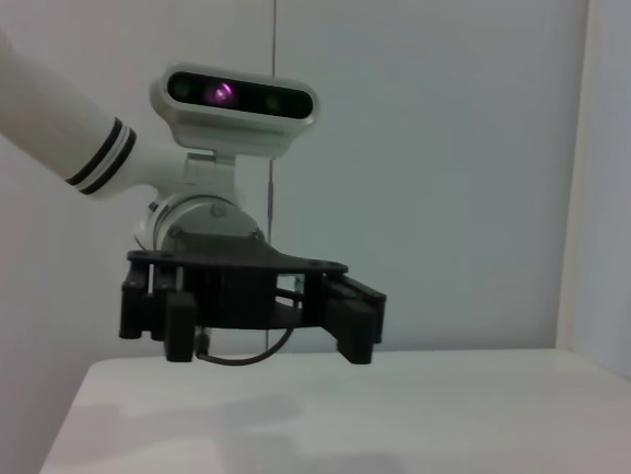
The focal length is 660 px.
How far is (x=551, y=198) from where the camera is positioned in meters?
0.82

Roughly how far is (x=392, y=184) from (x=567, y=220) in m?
0.24

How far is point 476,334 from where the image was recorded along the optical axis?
0.83 metres

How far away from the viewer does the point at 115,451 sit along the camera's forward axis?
534 mm

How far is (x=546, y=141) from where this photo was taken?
80.4 centimetres

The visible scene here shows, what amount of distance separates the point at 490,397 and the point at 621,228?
25.3 cm

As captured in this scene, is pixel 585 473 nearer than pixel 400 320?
Yes

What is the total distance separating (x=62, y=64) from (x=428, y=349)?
0.52 metres

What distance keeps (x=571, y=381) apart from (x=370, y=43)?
0.44 m

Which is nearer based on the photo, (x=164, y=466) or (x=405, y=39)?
(x=164, y=466)

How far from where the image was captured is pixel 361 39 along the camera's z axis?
2.408 ft

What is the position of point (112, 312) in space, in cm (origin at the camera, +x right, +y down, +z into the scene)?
(-22.1, 8.2, 72.9)

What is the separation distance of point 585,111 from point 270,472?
569 mm

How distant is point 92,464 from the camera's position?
51.7cm

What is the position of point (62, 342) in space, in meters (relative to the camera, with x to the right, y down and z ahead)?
(-0.271, 0.113, 0.724)

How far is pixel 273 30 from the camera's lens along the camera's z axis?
713 mm

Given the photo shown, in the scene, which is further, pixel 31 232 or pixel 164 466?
pixel 31 232

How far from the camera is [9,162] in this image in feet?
2.24

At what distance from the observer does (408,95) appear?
2.484ft

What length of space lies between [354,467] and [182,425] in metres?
0.16

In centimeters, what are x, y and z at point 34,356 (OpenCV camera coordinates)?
(-30.0, 12.8, 72.1)
